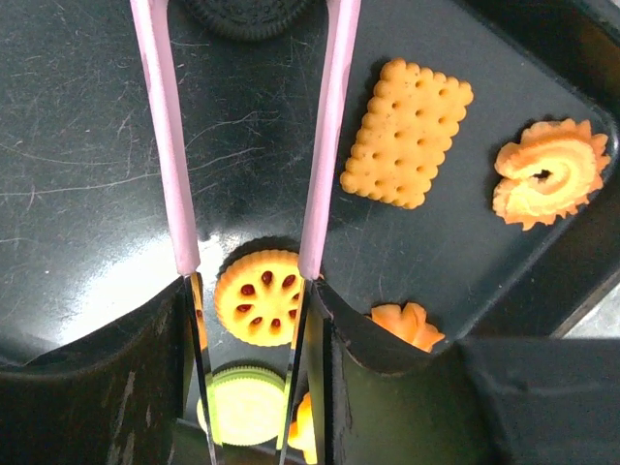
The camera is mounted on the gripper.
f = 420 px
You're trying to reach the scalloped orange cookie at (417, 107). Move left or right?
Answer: right
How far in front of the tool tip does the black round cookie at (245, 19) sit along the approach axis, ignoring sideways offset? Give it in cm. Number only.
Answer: 4.3
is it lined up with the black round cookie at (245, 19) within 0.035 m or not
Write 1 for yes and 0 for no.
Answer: 0
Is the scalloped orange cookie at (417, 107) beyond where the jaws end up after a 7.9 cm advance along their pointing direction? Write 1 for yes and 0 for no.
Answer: 0
